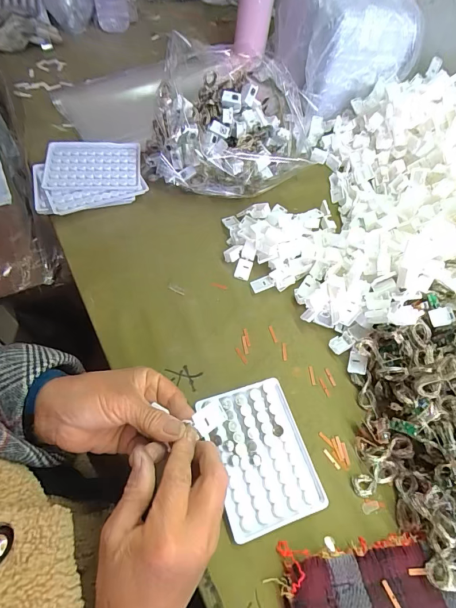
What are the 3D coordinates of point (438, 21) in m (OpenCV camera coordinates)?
(0.342, -0.459, 0.565)

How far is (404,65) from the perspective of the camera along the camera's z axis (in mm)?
559

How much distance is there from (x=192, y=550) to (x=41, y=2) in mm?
1001

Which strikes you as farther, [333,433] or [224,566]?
[333,433]

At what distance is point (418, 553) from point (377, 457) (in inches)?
3.16

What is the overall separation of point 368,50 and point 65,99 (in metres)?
0.515

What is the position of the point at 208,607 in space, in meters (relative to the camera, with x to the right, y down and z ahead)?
(-0.016, 0.248, 0.285)

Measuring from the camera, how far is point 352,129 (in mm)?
580

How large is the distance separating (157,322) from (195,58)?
40.9cm

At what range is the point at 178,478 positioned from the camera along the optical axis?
0.241 metres

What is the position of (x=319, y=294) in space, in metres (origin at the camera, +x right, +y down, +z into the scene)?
(0.108, -0.011, 0.414)

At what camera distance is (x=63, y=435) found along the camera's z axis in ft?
0.917

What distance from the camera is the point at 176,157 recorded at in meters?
0.476

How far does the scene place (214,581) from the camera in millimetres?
291

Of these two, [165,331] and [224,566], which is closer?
[224,566]

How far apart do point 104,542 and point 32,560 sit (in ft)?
0.137

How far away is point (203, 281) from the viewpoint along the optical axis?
44.3 cm

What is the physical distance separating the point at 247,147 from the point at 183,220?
5.21 inches

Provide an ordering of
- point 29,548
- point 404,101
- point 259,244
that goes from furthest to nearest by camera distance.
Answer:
point 404,101
point 259,244
point 29,548

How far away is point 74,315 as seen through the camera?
1.919ft

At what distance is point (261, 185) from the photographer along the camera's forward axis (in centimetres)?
49.9

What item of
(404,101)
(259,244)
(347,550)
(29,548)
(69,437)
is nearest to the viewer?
(29,548)

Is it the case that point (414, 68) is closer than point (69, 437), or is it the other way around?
point (69, 437)
